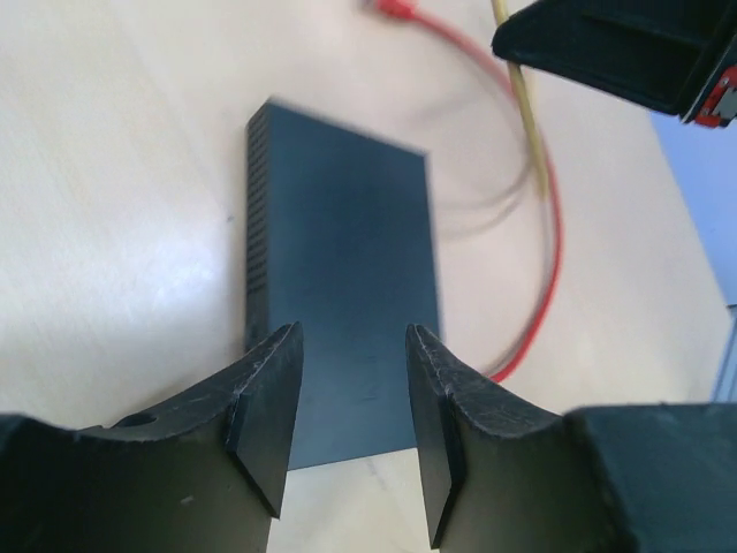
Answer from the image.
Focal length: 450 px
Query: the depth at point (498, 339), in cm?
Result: About 30.7cm.
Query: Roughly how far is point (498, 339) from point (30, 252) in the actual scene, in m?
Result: Just about 0.259m.
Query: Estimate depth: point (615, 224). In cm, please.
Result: That's 46.1cm.
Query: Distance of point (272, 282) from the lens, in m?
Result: Maybe 0.185m.
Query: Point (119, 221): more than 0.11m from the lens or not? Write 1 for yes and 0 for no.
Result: 1
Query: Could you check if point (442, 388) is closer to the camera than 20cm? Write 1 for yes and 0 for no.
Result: 1
